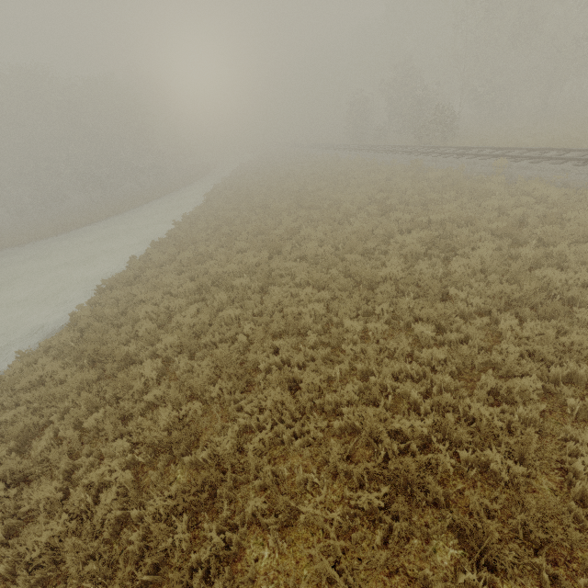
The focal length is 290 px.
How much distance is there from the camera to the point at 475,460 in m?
4.38

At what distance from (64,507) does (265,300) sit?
6.11m

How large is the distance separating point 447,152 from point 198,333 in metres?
20.0

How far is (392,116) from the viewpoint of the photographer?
113 ft

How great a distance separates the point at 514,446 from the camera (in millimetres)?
4211

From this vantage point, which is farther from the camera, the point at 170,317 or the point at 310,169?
the point at 310,169

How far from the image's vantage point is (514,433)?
182 inches

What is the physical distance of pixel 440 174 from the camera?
1684 centimetres

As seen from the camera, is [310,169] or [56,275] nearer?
[56,275]

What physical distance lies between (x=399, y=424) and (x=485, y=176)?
15.8 metres

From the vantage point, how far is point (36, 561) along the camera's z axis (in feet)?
14.4

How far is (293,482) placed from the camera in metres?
4.85

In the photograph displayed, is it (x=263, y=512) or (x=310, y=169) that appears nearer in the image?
(x=263, y=512)

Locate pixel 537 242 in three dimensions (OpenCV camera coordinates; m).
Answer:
(7.82, -1.66, 9.42)

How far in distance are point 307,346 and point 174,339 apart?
3.82 metres

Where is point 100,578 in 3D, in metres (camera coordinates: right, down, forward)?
(-2.59, 3.81, 3.94)

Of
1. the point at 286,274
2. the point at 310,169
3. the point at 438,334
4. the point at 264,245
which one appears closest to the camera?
the point at 438,334

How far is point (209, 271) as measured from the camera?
11789 mm

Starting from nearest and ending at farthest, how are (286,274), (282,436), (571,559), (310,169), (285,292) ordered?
1. (571,559)
2. (282,436)
3. (285,292)
4. (286,274)
5. (310,169)

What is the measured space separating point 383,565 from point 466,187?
1518cm
